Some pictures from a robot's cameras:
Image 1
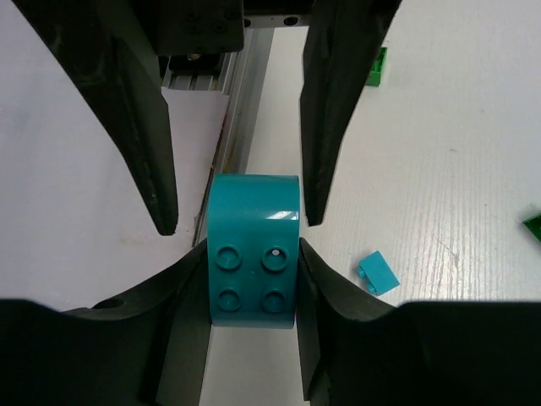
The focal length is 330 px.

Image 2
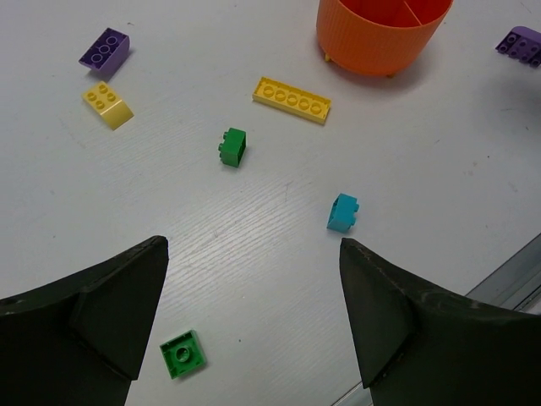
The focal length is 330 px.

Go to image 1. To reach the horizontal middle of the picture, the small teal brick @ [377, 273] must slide left.
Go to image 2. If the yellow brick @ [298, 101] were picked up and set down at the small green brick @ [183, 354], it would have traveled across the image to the left.
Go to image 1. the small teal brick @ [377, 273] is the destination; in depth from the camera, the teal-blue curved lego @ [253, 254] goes farther
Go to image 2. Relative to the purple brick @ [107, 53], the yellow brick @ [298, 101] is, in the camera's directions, 23.9cm to the right, 6.0cm down and 0.8cm forward.
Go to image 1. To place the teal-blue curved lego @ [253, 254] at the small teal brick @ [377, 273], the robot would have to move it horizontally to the right in the image.
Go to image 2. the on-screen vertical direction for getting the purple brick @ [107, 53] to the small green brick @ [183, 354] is down
